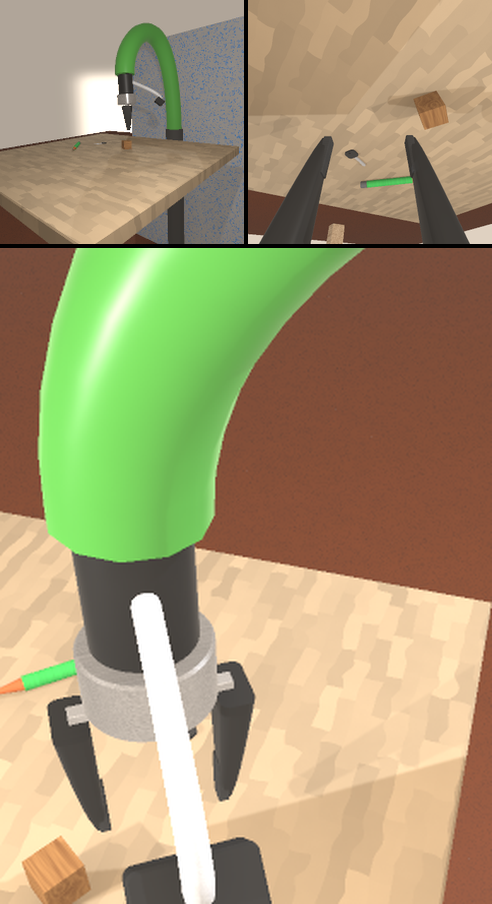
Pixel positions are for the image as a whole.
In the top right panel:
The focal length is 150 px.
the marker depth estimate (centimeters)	31.6
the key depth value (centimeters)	26.1
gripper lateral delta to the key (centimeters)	3.1 to the left
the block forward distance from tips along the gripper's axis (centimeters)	3.5
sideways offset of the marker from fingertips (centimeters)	2.7 to the right
